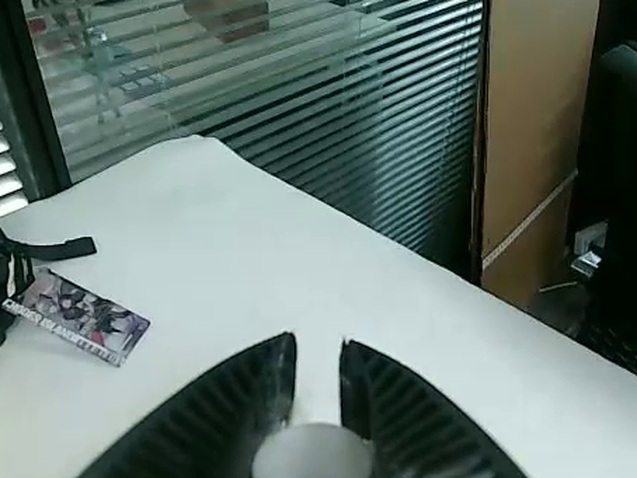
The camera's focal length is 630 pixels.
longest dimension the small printed card at pixel x=56, y=304
roughly 91mm
